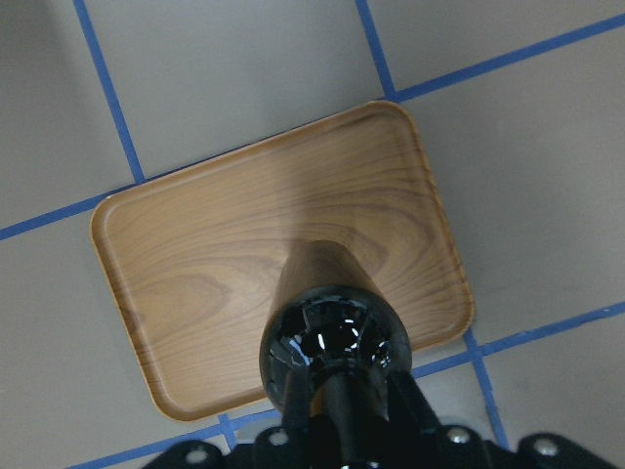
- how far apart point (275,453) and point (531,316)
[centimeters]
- 37 centimeters
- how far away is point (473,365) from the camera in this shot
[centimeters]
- It's roughly 42 centimeters from the lens.
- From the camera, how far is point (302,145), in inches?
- Maybe 16 inches.
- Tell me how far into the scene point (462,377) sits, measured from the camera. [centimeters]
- Point (462,377) sits about 42 centimeters away.
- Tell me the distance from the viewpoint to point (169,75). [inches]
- Roughly 16 inches from the viewpoint.
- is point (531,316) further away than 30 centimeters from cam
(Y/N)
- Y.
